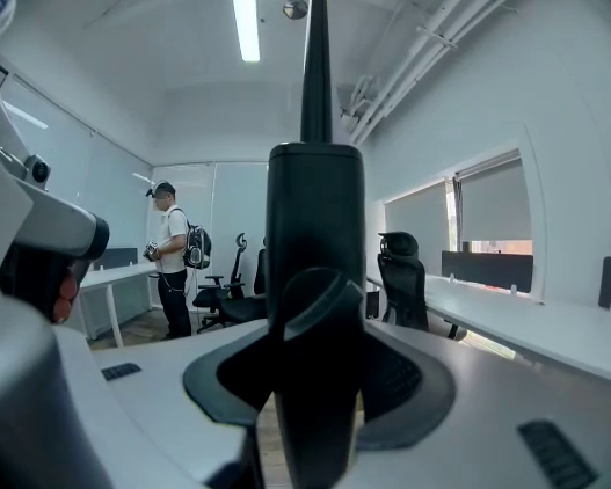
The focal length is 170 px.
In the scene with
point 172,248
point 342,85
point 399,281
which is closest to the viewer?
point 399,281

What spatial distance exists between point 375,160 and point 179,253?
2945 millimetres

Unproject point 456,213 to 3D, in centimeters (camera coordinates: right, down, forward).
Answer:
(147.6, -29.3, 136.6)

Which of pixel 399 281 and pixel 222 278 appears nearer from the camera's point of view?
pixel 399 281

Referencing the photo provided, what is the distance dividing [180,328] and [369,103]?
3402mm

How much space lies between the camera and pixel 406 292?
95.0 centimetres

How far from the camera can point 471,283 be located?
1.044 meters

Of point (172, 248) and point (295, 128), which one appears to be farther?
point (295, 128)

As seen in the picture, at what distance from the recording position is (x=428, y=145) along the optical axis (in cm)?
146.3

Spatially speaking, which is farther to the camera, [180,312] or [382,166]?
[382,166]

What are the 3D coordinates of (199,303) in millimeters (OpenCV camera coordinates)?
(-1160, 646, 1737)

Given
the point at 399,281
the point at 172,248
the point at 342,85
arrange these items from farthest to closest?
the point at 342,85 → the point at 172,248 → the point at 399,281

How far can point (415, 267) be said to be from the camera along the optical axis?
0.858 meters

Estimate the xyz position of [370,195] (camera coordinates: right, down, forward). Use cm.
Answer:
(103.7, -79.0, 262.9)

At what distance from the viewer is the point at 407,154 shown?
1816 millimetres

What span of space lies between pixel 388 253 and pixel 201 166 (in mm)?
2778

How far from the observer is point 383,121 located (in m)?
2.174

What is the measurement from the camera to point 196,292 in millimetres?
2264

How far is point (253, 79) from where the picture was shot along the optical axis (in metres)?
2.122

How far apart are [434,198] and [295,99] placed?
2.580 meters

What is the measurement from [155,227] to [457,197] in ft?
12.946

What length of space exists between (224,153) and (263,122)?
782 mm

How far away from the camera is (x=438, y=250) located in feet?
5.299
